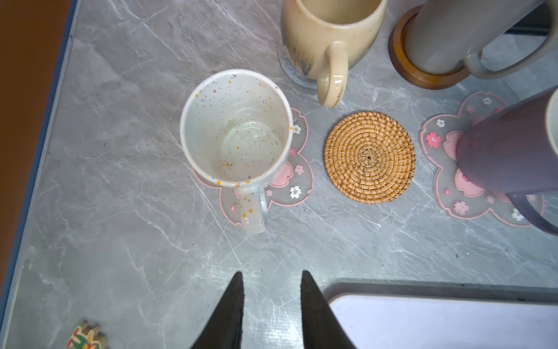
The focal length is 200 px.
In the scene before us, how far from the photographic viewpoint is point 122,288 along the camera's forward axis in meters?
0.232

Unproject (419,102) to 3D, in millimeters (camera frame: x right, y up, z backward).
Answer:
(189, 83, -251)

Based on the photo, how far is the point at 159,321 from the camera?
0.226 m

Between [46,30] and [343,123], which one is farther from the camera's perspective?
[46,30]

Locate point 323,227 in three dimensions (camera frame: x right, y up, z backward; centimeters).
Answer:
(5.9, -6.3, -23.3)

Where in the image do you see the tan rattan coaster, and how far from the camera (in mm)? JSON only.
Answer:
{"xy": [369, 157], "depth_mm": 238}

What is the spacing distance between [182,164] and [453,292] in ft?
1.138

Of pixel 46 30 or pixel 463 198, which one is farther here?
pixel 46 30

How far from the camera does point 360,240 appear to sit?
22.9cm

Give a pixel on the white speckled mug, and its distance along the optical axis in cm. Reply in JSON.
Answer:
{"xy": [235, 130], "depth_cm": 24.6}

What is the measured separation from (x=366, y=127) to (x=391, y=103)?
4.9cm

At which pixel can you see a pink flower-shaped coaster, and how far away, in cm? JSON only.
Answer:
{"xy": [298, 184], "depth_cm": 24.0}

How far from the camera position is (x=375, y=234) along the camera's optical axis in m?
0.229

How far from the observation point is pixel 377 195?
0.754ft

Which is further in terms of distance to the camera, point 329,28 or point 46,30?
point 46,30

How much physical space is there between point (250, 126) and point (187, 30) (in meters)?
0.169

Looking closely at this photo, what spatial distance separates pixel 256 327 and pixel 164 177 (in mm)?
200

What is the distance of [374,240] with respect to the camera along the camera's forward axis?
22.8 centimetres

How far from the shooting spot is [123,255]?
23.8 cm

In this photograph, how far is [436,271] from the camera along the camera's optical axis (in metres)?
0.220
